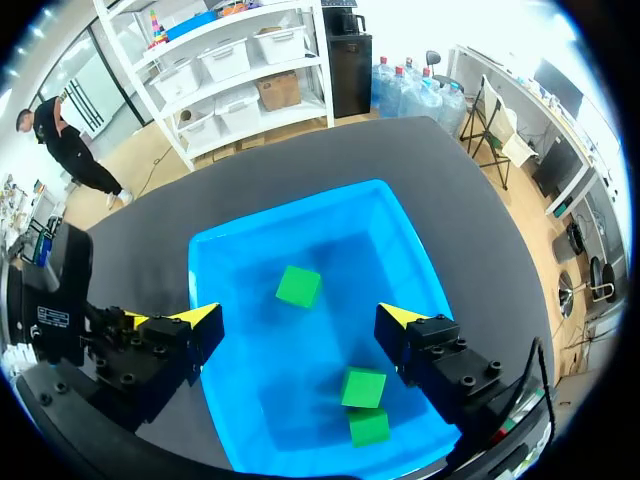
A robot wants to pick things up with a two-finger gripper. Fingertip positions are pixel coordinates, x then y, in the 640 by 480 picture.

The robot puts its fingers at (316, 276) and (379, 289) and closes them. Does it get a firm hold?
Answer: No

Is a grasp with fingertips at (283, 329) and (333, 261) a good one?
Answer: Yes

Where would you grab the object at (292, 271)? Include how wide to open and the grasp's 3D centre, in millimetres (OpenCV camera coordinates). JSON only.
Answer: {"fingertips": [[277, 282], [330, 300]], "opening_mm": 52, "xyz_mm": [-4, 52, 187]}

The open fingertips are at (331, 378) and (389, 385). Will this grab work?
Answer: Yes

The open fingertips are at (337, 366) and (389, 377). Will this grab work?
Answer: Yes

